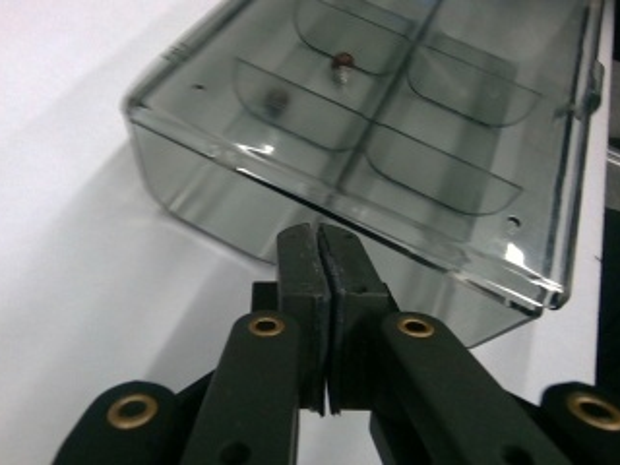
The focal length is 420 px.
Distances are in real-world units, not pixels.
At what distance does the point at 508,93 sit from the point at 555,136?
81mm

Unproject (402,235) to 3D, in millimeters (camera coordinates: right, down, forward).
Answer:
(24, 1, 111)

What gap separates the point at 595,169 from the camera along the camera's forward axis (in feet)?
0.697

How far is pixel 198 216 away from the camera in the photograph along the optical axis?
14.4 cm

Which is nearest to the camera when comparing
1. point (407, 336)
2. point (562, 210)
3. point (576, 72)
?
point (407, 336)

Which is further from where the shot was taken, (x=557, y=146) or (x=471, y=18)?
(x=471, y=18)

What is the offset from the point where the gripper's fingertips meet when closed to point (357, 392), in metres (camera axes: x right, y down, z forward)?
(0.008, 0.023, -0.033)

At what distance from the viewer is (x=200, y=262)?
0.147 m

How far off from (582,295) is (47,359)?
0.632ft

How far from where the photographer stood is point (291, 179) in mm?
114

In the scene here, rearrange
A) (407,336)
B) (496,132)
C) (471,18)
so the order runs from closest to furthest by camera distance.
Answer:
1. (407,336)
2. (496,132)
3. (471,18)

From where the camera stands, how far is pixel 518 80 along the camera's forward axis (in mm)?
229

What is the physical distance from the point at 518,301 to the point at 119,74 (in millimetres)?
182

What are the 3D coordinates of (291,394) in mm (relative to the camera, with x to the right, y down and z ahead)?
(-3, 22, 57)

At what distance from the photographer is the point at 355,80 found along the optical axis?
0.693ft

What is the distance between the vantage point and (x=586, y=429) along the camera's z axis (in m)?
0.055

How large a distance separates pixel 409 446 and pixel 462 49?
23.0 centimetres

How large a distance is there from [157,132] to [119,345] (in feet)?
0.220

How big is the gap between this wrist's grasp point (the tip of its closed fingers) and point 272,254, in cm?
3.3

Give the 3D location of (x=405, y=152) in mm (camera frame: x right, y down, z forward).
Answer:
(42, -36, 191)

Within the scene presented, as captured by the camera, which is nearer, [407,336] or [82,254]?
[407,336]

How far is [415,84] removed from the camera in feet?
0.707

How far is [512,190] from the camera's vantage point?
6.51 inches

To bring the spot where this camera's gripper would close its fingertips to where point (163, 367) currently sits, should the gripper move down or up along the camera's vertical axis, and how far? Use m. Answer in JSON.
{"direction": "down", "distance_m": 0.034}

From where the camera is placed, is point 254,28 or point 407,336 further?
point 254,28

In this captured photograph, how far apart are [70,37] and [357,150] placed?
0.486 ft

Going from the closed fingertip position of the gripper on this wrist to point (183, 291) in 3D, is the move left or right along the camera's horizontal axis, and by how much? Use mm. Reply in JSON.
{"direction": "left", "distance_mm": 44}
